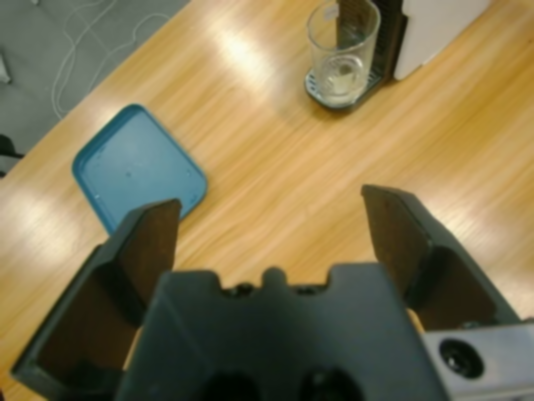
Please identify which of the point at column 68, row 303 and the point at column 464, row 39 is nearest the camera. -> point at column 68, row 303
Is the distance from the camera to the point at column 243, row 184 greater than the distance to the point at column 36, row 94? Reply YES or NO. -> NO
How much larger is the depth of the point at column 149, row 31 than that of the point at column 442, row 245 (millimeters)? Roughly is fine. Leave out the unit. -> 1535
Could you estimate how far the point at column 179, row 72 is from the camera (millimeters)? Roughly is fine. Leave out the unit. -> 430
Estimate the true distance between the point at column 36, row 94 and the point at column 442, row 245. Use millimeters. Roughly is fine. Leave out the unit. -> 2613
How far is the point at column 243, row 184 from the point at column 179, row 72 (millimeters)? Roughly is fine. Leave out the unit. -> 249
